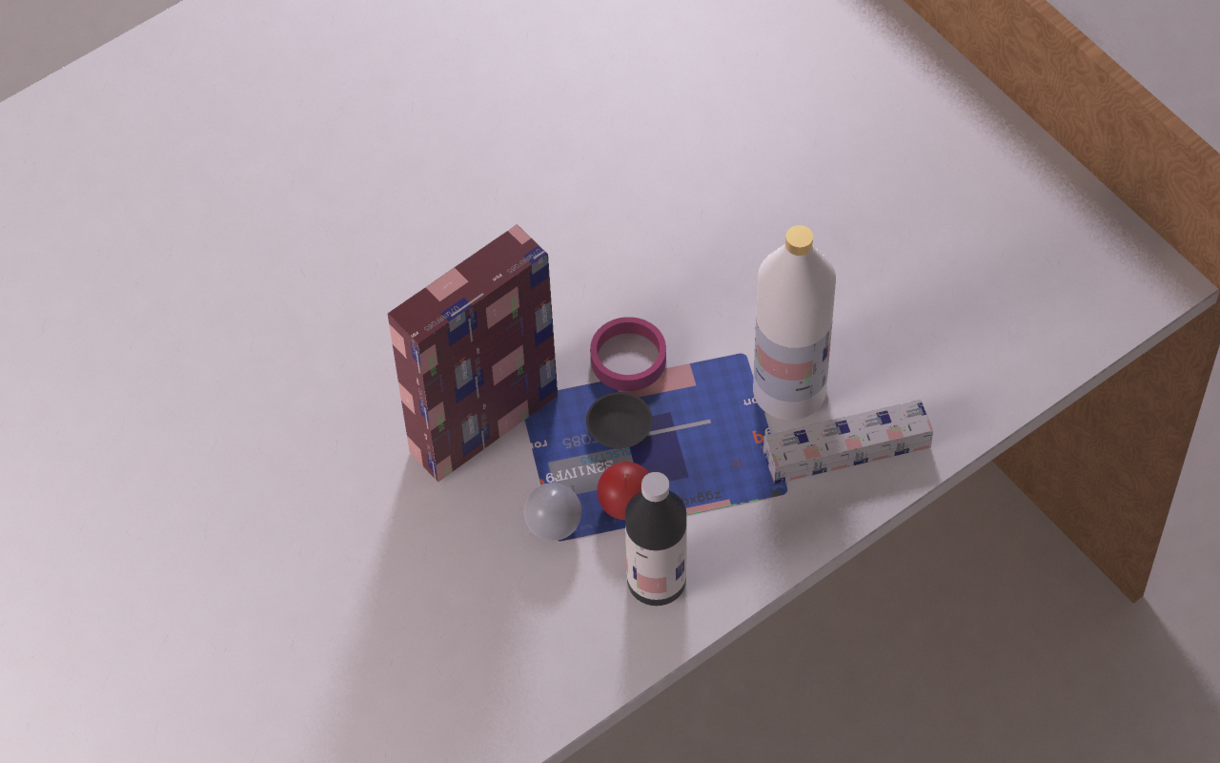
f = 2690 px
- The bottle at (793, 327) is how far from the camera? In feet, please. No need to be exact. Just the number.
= 10
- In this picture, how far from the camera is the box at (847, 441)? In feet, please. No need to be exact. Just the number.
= 10
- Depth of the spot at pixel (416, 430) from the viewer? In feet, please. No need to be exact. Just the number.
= 10
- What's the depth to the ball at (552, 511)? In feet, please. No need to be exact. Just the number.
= 10
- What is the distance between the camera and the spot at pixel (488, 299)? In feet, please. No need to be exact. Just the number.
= 10
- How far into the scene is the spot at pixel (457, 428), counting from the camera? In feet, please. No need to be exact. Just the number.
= 10
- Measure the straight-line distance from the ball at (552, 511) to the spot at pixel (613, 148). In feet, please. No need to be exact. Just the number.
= 2
